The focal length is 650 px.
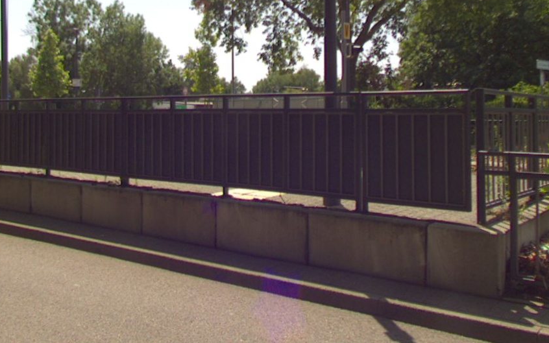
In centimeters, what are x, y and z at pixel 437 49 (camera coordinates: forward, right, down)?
(5936, 1450, -1071)

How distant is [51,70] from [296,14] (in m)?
30.2

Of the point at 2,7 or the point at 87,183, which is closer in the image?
the point at 87,183

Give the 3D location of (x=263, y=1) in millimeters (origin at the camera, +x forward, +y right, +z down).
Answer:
(37494, -604, -9694)

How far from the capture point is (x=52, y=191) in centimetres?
745

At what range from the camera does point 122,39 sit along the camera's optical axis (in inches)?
2919

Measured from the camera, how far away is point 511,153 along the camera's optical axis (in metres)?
4.63

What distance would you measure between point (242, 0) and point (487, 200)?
31.5 meters

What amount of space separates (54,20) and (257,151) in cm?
7439

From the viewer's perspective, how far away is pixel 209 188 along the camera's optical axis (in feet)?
21.3

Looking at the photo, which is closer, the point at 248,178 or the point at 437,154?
the point at 437,154

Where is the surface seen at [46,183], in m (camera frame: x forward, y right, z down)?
(7.56, -2.73, 0.15)

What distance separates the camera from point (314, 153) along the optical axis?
5564 mm

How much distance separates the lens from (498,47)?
6035cm

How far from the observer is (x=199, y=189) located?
6.68 m

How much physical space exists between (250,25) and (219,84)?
25.5 ft

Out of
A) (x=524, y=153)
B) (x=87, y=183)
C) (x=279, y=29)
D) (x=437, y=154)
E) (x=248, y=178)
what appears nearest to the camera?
(x=524, y=153)

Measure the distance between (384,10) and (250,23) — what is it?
720 centimetres

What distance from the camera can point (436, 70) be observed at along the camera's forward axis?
58245 mm

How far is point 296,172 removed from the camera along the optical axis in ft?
18.5

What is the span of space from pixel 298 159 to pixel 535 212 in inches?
74.0

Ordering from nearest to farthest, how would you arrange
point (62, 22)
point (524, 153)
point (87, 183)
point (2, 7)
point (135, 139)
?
point (524, 153)
point (135, 139)
point (87, 183)
point (2, 7)
point (62, 22)

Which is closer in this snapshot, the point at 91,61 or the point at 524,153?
the point at 524,153
